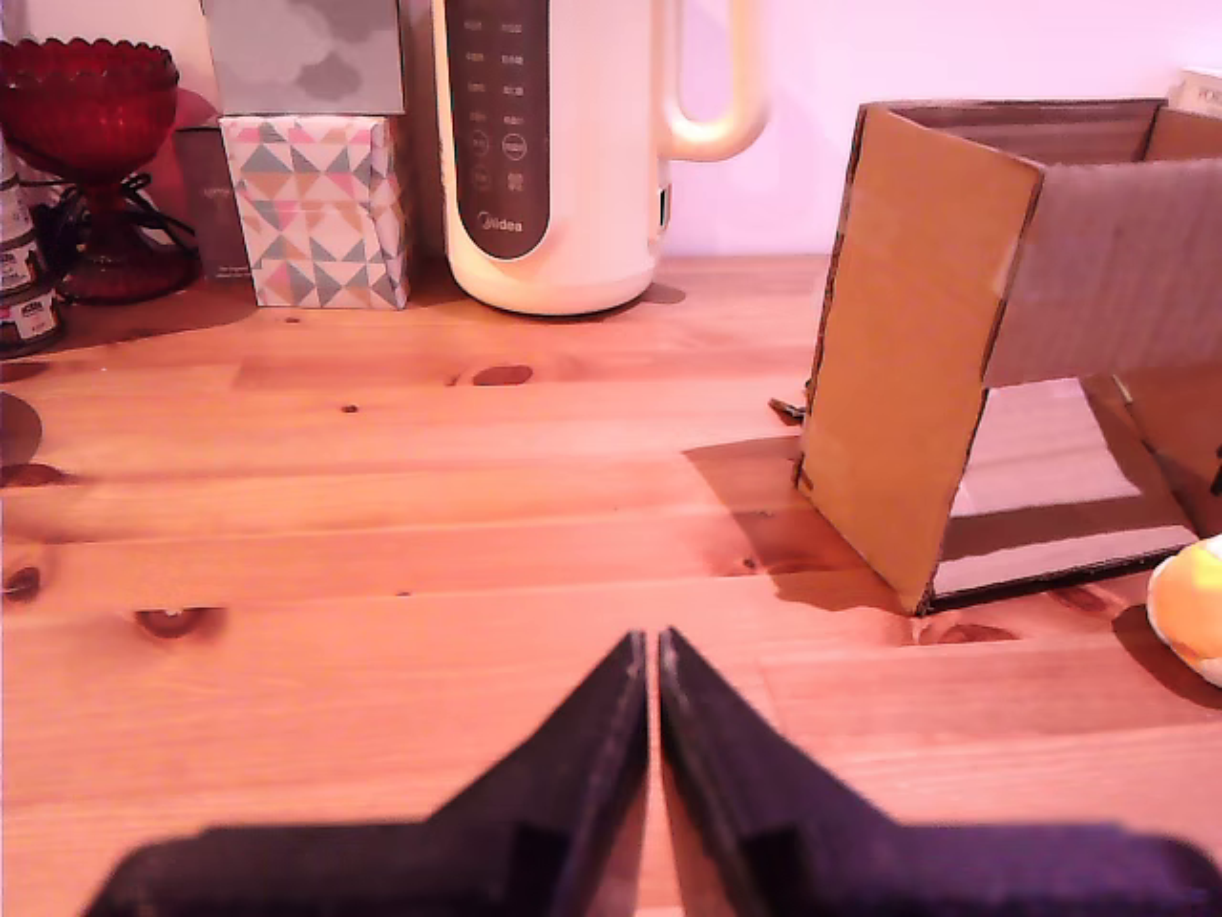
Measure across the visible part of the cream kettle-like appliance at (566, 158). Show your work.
Physical span ≈ 19.1 cm
Edge pixels: (442, 158), (730, 158)
Span in pixels = 730 - 442 = 288 px
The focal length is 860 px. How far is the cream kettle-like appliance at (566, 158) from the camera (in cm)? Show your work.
Distance from the camera = focal length * physical span / span in pixels = 860 * 19.1 / 288 = 57.0 cm
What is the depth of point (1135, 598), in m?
0.349
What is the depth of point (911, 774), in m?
0.277
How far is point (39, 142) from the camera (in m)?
0.527
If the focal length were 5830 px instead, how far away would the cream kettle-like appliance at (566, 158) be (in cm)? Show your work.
Distance from the camera = focal length * physical span / span in pixels = 5830 * 19.1 / 288 = 386.6 cm
